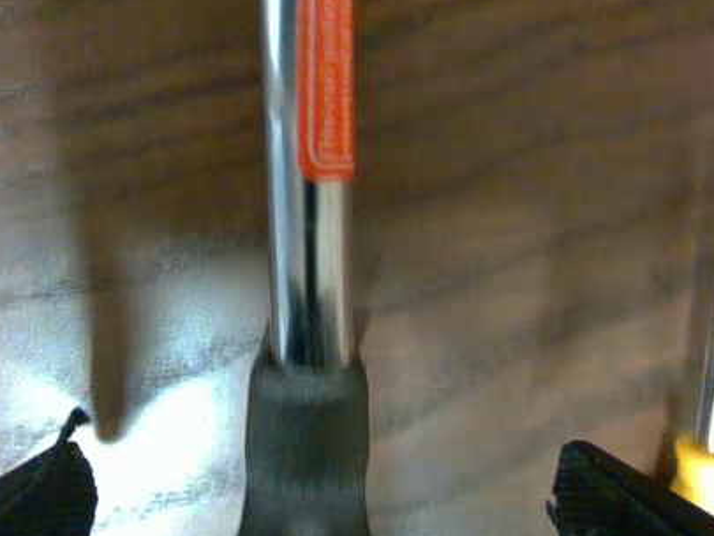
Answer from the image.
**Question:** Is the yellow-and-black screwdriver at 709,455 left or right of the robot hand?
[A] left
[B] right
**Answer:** B

